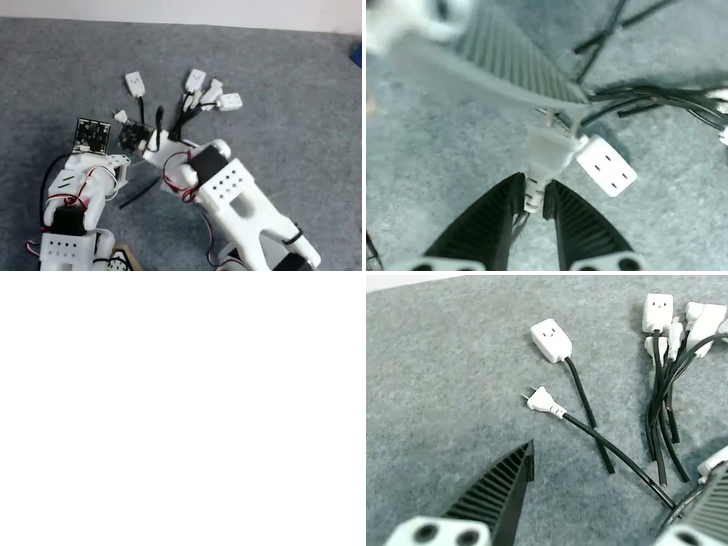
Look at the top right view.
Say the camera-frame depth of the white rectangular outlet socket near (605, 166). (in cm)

~20.8 centimeters

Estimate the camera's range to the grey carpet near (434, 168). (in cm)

~20.5 centimeters

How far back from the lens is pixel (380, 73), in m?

~0.188 meters

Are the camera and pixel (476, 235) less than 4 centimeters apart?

Nope

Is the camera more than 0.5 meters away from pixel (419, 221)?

Nope

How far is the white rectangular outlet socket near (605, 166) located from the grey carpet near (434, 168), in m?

~0.139 meters

